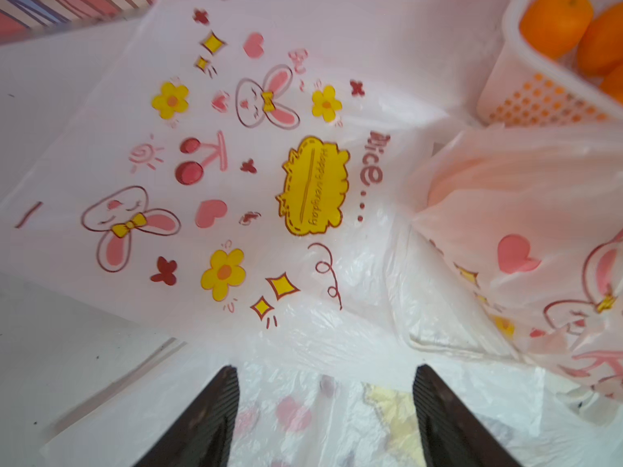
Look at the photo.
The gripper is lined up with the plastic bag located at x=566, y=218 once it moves 5.9 inches to the right and 0.7 inches up.
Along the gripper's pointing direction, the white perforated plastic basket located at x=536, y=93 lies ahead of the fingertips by 8.7 inches.
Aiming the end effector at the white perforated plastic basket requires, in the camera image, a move up.
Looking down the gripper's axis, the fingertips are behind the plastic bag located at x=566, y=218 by 3.6 inches.
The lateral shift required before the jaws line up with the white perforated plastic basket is 7.8 inches to the right.
